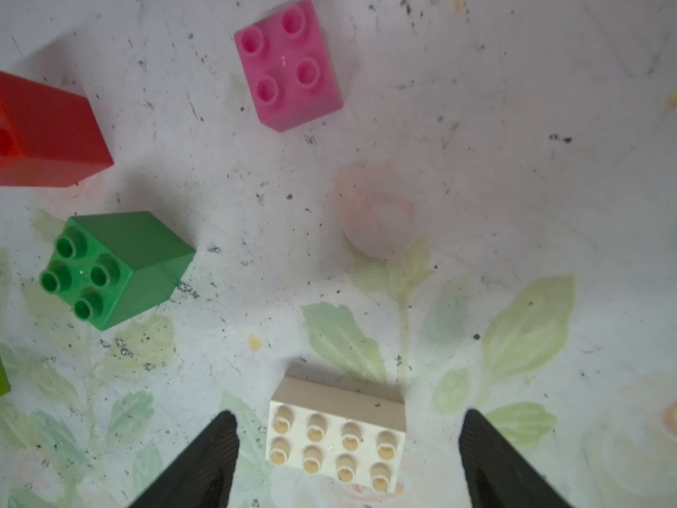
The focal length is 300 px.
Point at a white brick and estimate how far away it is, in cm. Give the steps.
Location: (335, 441)
Opposite edges: (269, 419), (403, 450)
Apparent size = sqrt((403 - 269)^2 + (450 - 419)^2) = 138 px
Physical size: about 6.2 cm
Distance from the camera = focal length * physical size / apparent size = 300 * 6.2 / 138 = 13.5 cm
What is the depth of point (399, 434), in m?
0.134
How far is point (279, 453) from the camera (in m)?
0.143
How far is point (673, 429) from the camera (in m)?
0.133
